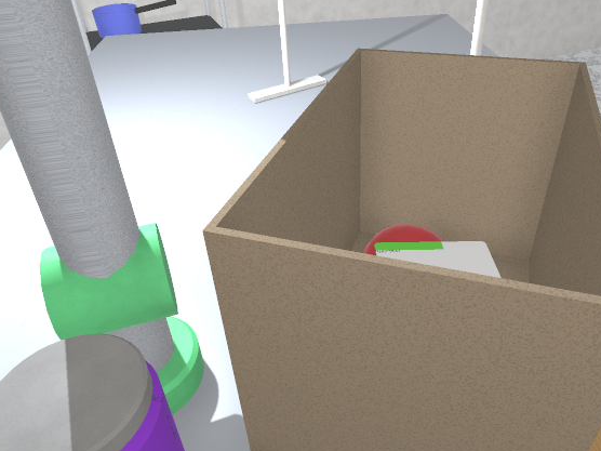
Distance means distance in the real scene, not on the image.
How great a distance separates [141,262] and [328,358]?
0.507ft

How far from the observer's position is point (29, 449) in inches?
9.48

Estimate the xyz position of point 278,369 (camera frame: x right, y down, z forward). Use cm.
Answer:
(-1.3, 8.5, 30.1)

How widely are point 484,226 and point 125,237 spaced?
1.212ft

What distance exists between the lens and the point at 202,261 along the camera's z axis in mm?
579

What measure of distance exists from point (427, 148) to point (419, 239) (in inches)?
6.41

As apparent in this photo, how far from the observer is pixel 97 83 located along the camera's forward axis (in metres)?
1.072

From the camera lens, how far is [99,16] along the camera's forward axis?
1939 mm

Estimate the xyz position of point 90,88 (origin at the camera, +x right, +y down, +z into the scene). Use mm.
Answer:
(-126, -83, 304)

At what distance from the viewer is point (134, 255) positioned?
0.356m

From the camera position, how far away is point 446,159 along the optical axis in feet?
1.655

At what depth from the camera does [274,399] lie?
322mm

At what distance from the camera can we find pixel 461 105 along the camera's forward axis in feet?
1.532

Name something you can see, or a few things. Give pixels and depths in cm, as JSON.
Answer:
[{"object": "jar", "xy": [89, 443], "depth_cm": 24.1}]
